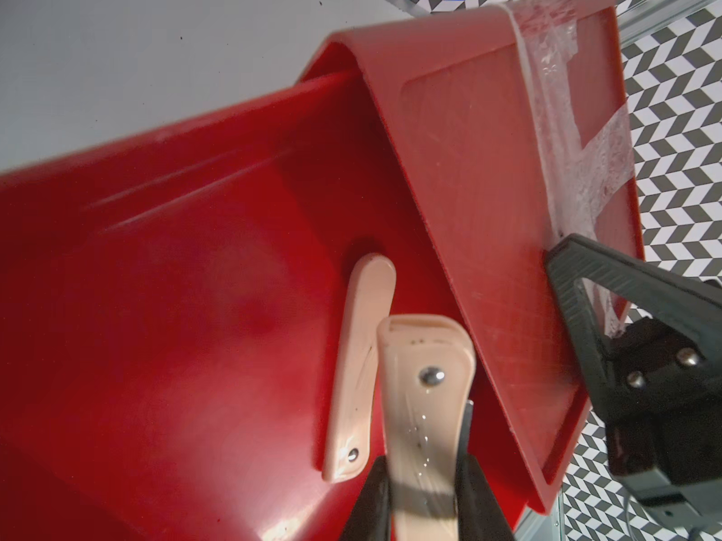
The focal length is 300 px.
Camera-to-point at (355, 496) range?
A) 307 millimetres B) 152 millimetres
B) 152 millimetres
the point at (545, 143) or the point at (120, 230) nearer to camera
A) the point at (545, 143) B) the point at (120, 230)
B) the point at (120, 230)
What's the camera depth reading for the point at (424, 469)?
A) 106 millimetres B) 75 millimetres C) 211 millimetres D) 149 millimetres
B) 75 millimetres
